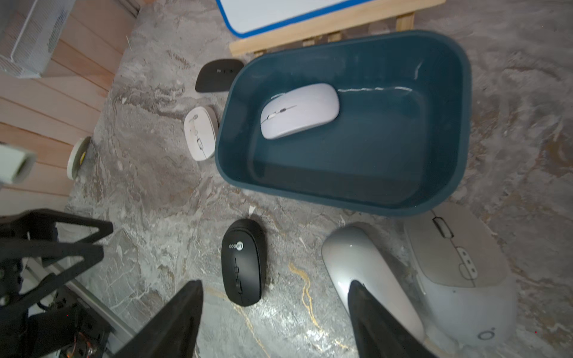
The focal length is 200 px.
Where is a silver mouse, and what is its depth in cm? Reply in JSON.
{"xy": [356, 257], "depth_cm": 20.5}
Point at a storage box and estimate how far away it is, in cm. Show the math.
Pixel: (325, 198)
Edges: (223, 112), (469, 127)
Span in pixels = sqrt((469 - 223)^2 + (127 - 112)^2) = 246 px
Actual span ≈ 25.1 cm
Distance from the camera = focal length * actual span / span in pixels = 200 * 25.1 / 246 = 20.4 cm
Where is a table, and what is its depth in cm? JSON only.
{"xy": [155, 185], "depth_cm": 39.2}
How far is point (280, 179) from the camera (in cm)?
27.8
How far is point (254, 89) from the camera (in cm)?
28.8
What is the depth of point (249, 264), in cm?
24.4
